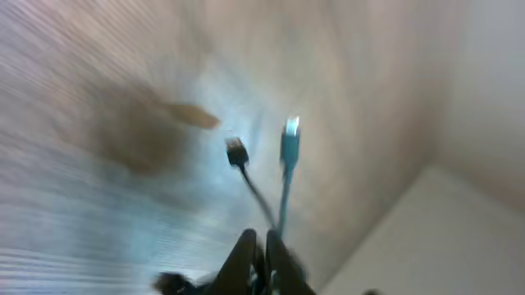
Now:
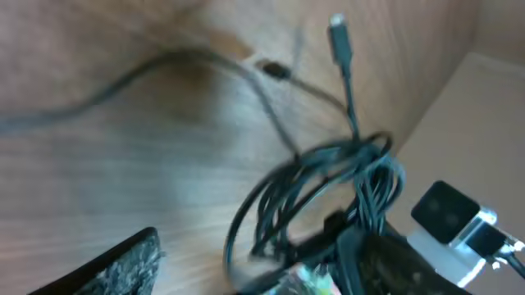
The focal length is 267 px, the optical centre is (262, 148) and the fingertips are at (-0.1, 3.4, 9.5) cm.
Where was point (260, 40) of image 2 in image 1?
[227, 115]
